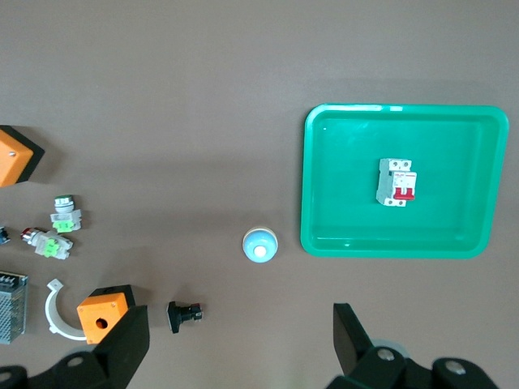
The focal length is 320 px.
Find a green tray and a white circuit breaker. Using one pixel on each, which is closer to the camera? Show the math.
Green tray: at (455, 143), depth ≈ 54.1 cm
White circuit breaker: at (397, 180), depth ≈ 49.1 cm
Compare the depths: 49.1 < 54.1
Closer to the camera: white circuit breaker
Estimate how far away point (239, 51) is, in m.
0.511
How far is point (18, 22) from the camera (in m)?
0.505
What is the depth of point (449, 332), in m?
0.619
